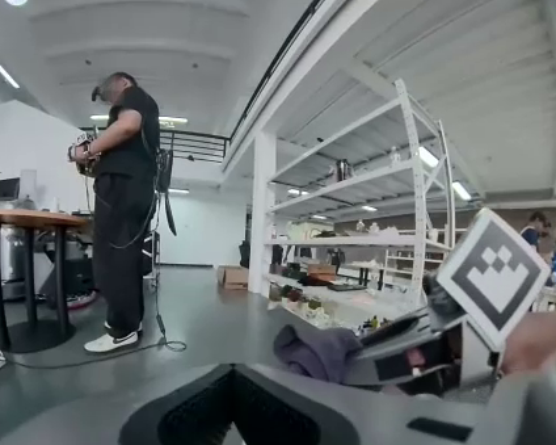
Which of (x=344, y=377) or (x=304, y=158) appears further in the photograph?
(x=304, y=158)

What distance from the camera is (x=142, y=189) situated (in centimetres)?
85.9

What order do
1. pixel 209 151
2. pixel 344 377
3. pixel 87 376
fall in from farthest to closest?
pixel 209 151 → pixel 87 376 → pixel 344 377

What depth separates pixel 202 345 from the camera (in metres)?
0.983

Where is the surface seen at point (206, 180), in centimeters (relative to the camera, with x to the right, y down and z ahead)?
(-173.7, -110.3, 478.4)

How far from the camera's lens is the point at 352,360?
0.503 ft

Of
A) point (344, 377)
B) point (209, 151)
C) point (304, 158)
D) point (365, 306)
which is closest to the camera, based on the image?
point (344, 377)

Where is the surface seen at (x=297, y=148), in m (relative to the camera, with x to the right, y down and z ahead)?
(0.365, -1.324, 3.656)

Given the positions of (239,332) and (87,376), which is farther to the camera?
(239,332)

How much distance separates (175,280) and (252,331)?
2.283 metres

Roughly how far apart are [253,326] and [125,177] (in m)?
1.373

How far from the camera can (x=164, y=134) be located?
184.54 inches

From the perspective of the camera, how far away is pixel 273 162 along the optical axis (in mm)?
2928

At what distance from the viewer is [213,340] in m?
1.074

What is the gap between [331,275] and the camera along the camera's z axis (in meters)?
2.119

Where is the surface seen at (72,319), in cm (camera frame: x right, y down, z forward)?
(-154.0, 67.8, 86.3)

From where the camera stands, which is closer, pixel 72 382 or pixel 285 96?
pixel 72 382

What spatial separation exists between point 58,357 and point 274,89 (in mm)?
3303

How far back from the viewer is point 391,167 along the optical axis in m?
1.214

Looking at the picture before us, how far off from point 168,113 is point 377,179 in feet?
24.410

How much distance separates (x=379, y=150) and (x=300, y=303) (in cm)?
183.7

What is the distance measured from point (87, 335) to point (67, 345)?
7.21 inches

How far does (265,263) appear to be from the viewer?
8.723ft
